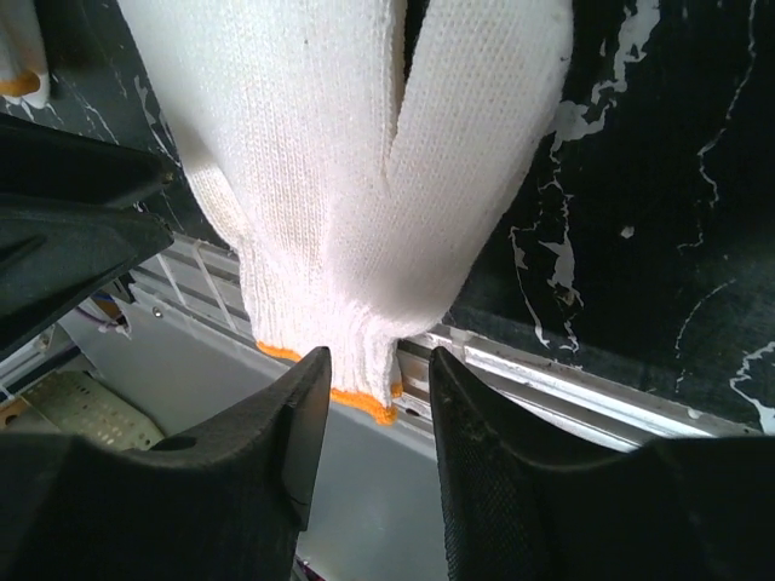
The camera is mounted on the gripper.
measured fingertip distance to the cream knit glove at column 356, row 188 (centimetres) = 5.2
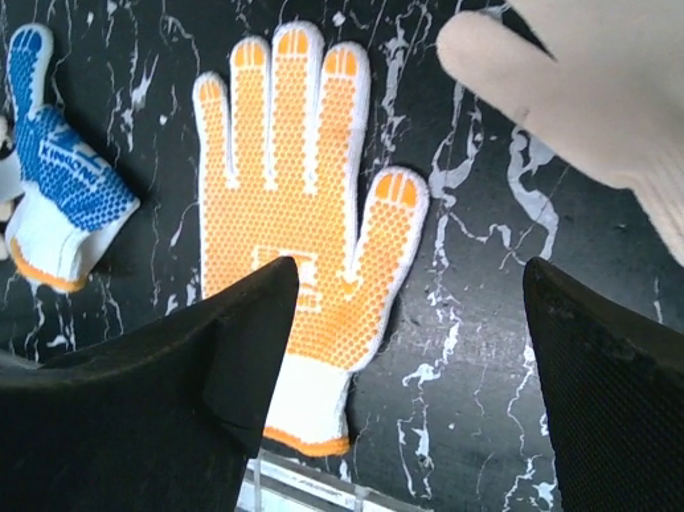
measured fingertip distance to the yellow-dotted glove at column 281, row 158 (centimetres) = 15.7
